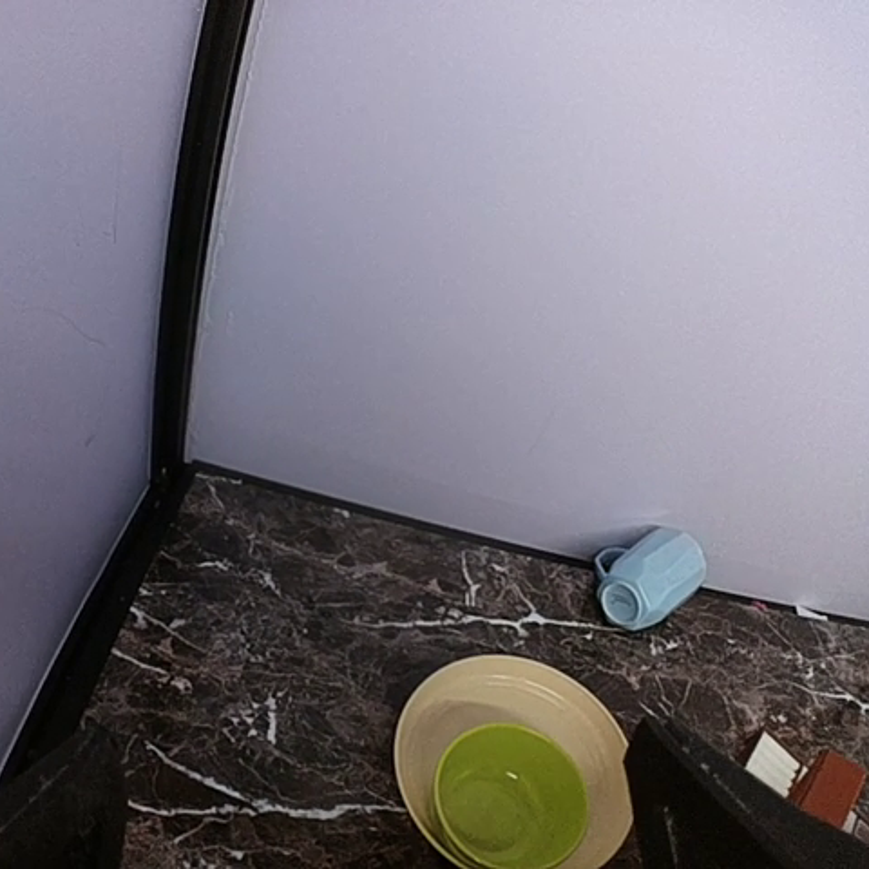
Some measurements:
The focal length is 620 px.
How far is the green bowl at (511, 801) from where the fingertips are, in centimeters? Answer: about 36.8 cm
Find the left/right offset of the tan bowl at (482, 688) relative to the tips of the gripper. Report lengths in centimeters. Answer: 9.1 cm to the right
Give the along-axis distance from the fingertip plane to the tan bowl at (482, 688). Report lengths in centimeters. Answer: about 28.3 cm
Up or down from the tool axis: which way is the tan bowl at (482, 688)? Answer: down
